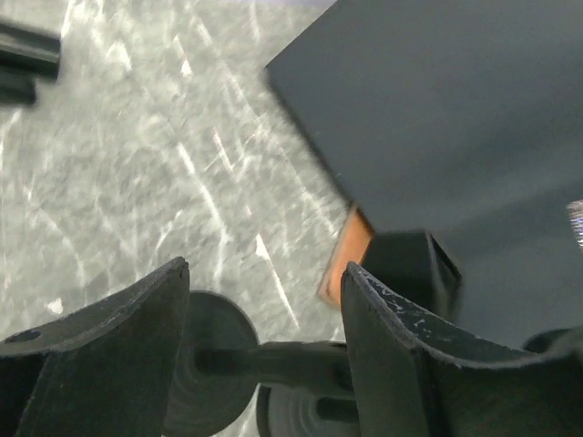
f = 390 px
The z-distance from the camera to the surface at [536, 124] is 350 mm.
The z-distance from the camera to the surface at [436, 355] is 63 mm.
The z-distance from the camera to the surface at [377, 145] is 403 mm.
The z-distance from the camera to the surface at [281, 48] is 478 mm.
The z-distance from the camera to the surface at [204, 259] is 341 mm.
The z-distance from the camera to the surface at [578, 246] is 364 mm.
